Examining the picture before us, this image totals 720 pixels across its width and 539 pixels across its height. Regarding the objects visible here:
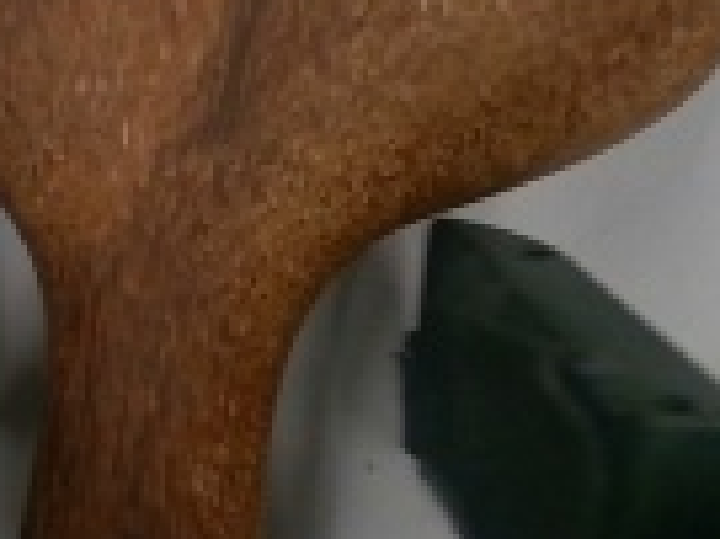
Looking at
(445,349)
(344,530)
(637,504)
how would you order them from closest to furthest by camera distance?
(637,504) → (445,349) → (344,530)

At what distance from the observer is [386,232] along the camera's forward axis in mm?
84

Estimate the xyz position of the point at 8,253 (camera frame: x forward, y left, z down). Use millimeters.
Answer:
(110, 34, -1)

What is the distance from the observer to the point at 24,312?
0.359 ft

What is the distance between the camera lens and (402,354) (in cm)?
11.4

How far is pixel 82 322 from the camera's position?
8.1 cm

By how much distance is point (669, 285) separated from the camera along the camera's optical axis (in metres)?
0.121

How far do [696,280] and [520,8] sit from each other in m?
0.048

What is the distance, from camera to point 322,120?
0.080 metres

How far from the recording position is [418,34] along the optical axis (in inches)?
3.17

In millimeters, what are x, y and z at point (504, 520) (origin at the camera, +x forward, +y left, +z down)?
(84, -9, 17)

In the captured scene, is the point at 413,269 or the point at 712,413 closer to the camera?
the point at 712,413

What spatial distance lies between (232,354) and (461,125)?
0.073 ft

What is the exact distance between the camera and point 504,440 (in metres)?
0.083

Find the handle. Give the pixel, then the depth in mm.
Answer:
[152, 525], 82 mm

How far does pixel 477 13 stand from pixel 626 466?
0.031m

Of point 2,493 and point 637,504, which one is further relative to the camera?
point 2,493
